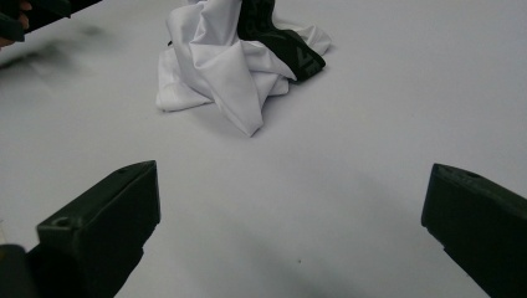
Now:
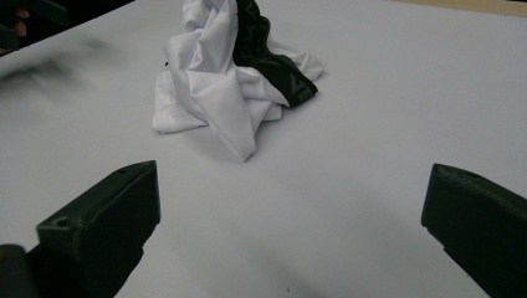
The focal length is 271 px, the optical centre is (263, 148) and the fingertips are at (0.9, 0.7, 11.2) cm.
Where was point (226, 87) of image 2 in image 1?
[231, 59]
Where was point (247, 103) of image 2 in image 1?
[253, 76]
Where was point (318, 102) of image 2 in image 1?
[326, 76]
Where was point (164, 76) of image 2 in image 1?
[167, 54]
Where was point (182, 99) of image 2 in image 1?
[185, 76]
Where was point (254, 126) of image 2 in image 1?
[260, 99]
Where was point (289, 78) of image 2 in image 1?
[296, 52]
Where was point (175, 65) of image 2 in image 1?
[178, 38]
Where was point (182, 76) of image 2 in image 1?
[185, 49]
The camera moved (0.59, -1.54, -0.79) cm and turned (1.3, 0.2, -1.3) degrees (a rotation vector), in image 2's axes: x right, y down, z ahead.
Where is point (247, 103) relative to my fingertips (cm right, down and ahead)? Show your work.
Match in image 1: (253, 76)
Lens distortion: small
Without the rotation = (253, 76) rotated by (-1.3, -0.2, 1.3) degrees = (254, 82)
Parallax in y = 82 − 103 = -21 px
Pixels from centre = 82 − 148 = -66 px
Depth = (focal length × move down − pixels from centre × move ahead) / parallax = (271 × (-1.54) − (-66) × (-0.79)) / (-21) = (-417.34 − 52.14) / (-21) = -469.48 / (-21) = 22.4 cm
Right of the camera = (x − centre x) × depth / focal length = (247 − 263) × 22.4 / 271 = -1.3 cm
Down from the camera = (y − centre y) × depth / focal length = (103 − 148) × 22.4 / 271 = -3.7 cm
Offset = (right, down, depth) − fingertips = (-1.3, -3.7, 22.4) − (0.9, 0.7, 11.2) = (-2.2, -4.4, 11.2) cm
If I closed now, would that point be between the fingertips? no
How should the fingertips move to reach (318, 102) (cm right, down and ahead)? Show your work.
Match in image 1: (326, 76)
Lens distortion: small
Without the rotation = (326, 76) rotated by (-1.3, -0.2, 1.3) degrees = (326, 84)
Parallax in y = 84 − 102 = -18 px
Pixels from centre = 84 − 148 = -64 px
Depth = (focal length × move down − pixels from centre × move ahead) / parallax = (271 × (-1.54) − (-64) × (-0.79)) / (-18) = (-417.34 − 50.56) / (-18) = -467.9 / (-18) = 26.0 cm
Right of the camera ≈ 5.4 cm
Down from the camera ≈ -4.5 cm
Offset = (right, down, depth) − fingertips = (5.4, -4.5, 26.0) − (0.9, 0.7, 11.2) = (4.5, -5.2, 14.8) cm
If I closed now, would that point be between the fingertips? no
